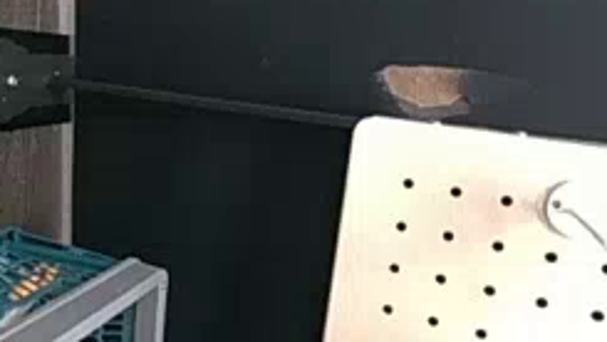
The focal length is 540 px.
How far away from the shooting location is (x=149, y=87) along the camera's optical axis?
0.445 meters

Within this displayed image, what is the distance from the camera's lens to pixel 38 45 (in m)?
0.412

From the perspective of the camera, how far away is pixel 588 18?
39.9 centimetres

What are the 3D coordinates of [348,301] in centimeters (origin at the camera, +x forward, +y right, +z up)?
(45.8, 3.4, -10.7)

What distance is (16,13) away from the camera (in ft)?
1.291

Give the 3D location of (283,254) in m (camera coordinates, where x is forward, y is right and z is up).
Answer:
(0.468, -0.019, -0.071)

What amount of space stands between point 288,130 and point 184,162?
0.097m

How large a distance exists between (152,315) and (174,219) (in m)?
0.094

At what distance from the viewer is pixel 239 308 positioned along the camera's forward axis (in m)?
0.486

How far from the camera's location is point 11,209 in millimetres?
422

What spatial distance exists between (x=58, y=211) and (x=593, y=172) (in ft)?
1.437

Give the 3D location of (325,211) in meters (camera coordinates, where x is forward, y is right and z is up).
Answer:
(0.455, 0.017, -0.033)

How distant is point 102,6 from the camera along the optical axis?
43.4 centimetres

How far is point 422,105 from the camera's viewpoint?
0.425 m

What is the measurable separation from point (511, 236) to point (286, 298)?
187 millimetres

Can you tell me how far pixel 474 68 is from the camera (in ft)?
1.360

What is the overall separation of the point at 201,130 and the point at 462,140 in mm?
205

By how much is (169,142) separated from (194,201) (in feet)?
0.187
